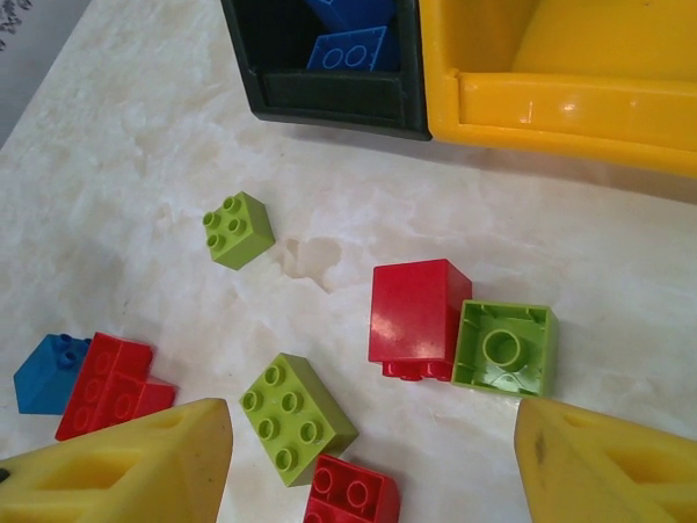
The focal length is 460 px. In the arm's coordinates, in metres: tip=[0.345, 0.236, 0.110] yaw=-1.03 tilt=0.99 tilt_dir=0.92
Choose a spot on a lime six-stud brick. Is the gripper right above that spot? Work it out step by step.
Lime six-stud brick: at (296, 416)
Going straight down, the gripper lands at: (501, 438)
Error right in the picture ≈ -0.082 m
Error up in the picture ≈ 0.009 m
Picture right, in the arm's axes = (cos(yaw), sin(yaw)) = (cos(-1.03), sin(-1.03)) = (0.515, -0.857)
Picture up, in the arm's axes = (-sin(yaw), cos(yaw)) = (0.857, 0.515)
Move = error right × picture right + error up × picture up = -0.082 × (0.515, -0.857) + 0.009 × (0.857, 0.515) = (-0.035, 0.075) m
Target = tip + move = (0.345, 0.236) + (-0.035, 0.075) = (0.310, 0.311) m
Length of the move = √((-0.035)² + 0.075²) = 0.083 m
Lined up (within 0.02 m)? 0.083 ≥ 0.02, so no
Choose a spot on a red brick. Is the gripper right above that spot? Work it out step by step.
Red brick: at (418, 314)
Going straight down, the gripper lands at: (501, 438)
Error right in the picture ≈ -0.018 m
Error up in the picture ≈ 0.042 m
Picture right, in the arm's axes = (cos(yaw), sin(yaw)) = (cos(-1.03), sin(-1.03)) = (0.515, -0.857)
Picture up, in the arm's axes = (-sin(yaw), cos(yaw)) = (0.857, 0.515)
Move = error right × picture right + error up × picture up = -0.018 × (0.515, -0.857) + 0.042 × (0.857, 0.515) = (0.027, 0.037) m
Target = tip + move = (0.345, 0.236) + (0.027, 0.037) = (0.372, 0.273) m
Length of the move = √(0.027² + 0.037²) = 0.046 m
Lined up (within 0.02 m)? 0.046 ≥ 0.02, so no
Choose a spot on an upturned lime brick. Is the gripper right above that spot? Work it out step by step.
Upturned lime brick: at (505, 347)
Going straight down, the gripper lands at: (501, 438)
Error right in the picture ≈ 0.009 m
Error up in the picture ≈ 0.030 m
Picture right, in the arm's axes = (cos(yaw), sin(yaw)) = (cos(-1.03), sin(-1.03)) = (0.515, -0.857)
Picture up, in the arm's axes = (-sin(yaw), cos(yaw)) = (0.857, 0.515)
Move = error right × picture right + error up × picture up = 0.009 × (0.515, -0.857) + 0.030 × (0.857, 0.515) = (0.030, 0.008) m
Target = tip + move = (0.345, 0.236) + (0.030, 0.008) = (0.375, 0.244) m
Length of the move = √(0.030² + 0.008²) = 0.031 m
Lined up (within 0.02 m)? 0.031 ≥ 0.02, so no
